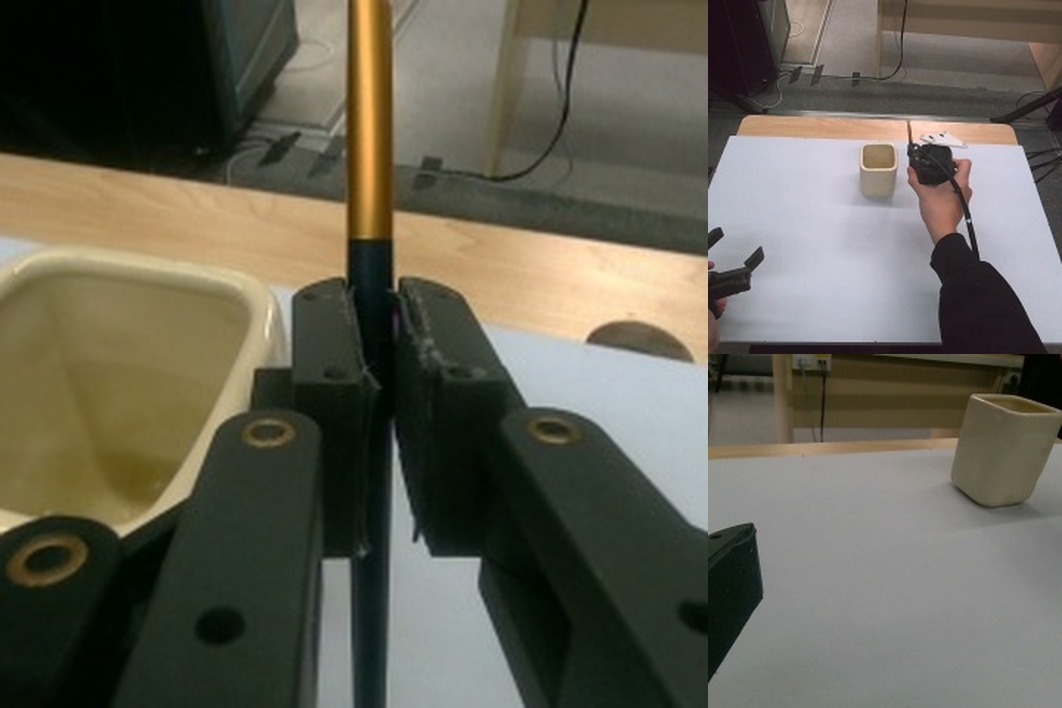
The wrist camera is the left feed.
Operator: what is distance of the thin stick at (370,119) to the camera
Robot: 104 mm
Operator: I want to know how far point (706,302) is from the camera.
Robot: 334 mm
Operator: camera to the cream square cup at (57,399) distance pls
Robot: 193 mm
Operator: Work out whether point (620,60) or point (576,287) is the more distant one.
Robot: point (620,60)
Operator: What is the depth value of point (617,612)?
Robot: 49 mm
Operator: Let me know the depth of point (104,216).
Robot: 395 mm
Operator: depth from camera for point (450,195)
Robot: 1591 mm
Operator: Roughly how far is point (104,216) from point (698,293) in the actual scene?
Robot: 343 mm
